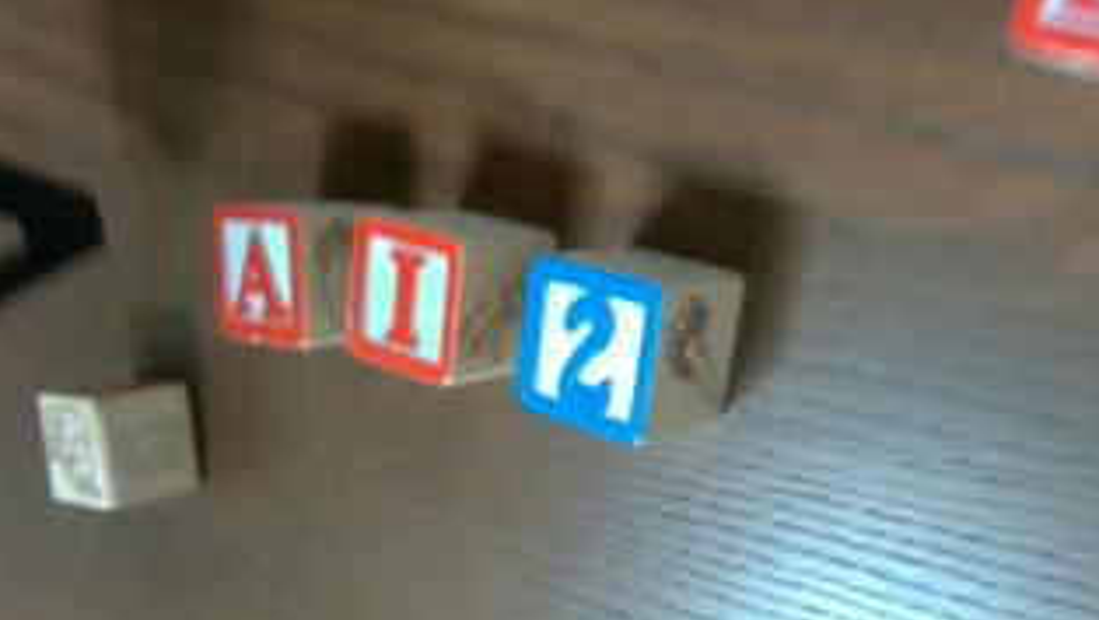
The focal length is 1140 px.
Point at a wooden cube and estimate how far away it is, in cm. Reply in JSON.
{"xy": [120, 436], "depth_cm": 30.5}
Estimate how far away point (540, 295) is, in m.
0.21
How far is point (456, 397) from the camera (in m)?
0.27
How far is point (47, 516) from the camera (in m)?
0.38
